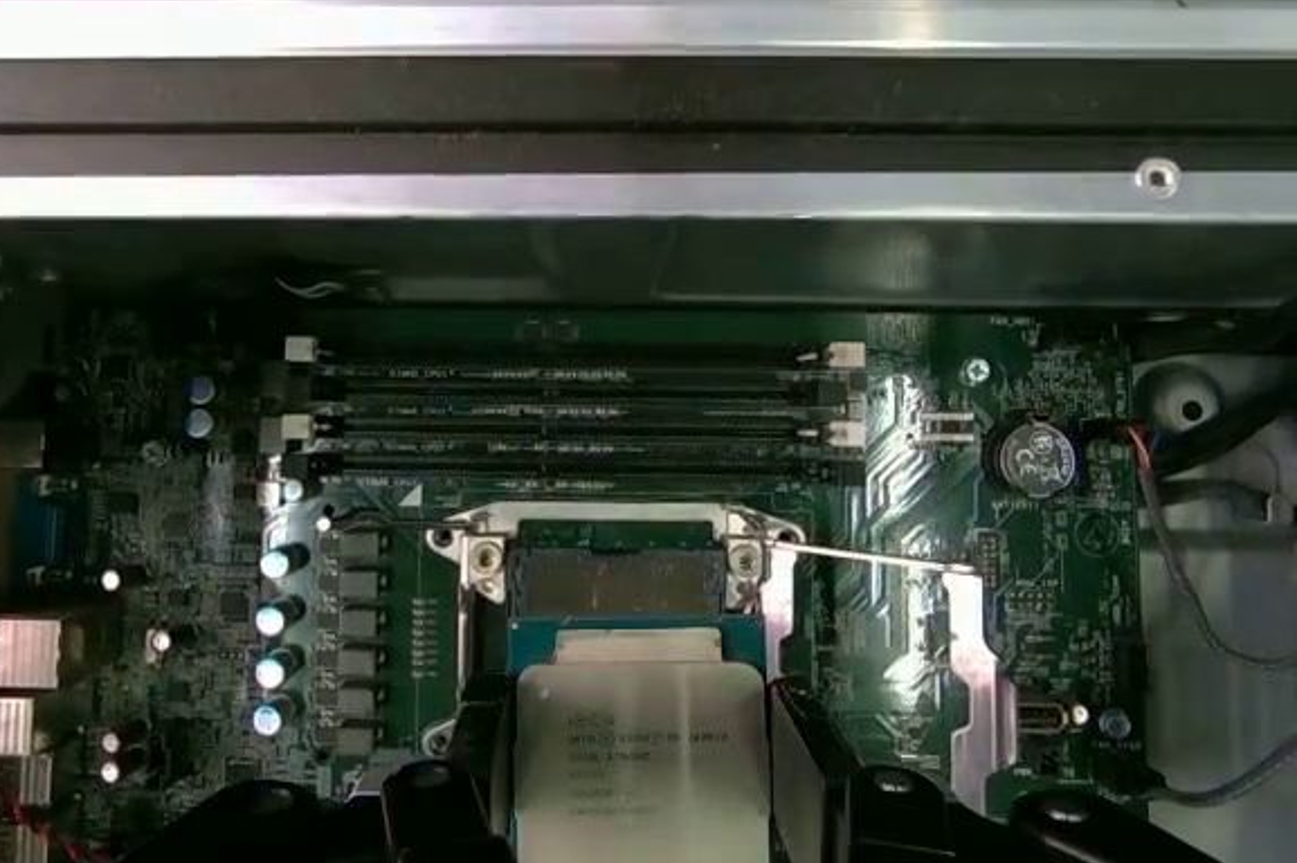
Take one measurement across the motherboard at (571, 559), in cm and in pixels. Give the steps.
Physical size ~ 30.3 cm
Opposite edges: (15, 583), (1134, 535)
Apparent size = sqrt((1134 - 15)**2 + (583 - 535)**2) = 1120 px
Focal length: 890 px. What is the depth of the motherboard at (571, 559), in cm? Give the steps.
Distance = focal length * physical size / apparent size = 890 * 30.3 / 1120 = 24.1 cm
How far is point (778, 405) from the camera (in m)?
0.242
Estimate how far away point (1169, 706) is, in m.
0.249
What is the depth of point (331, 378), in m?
0.245
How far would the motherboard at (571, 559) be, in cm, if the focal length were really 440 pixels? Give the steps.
Distance = focal length * physical size / apparent size = 440 * 30.3 / 1120 = 11.9 cm
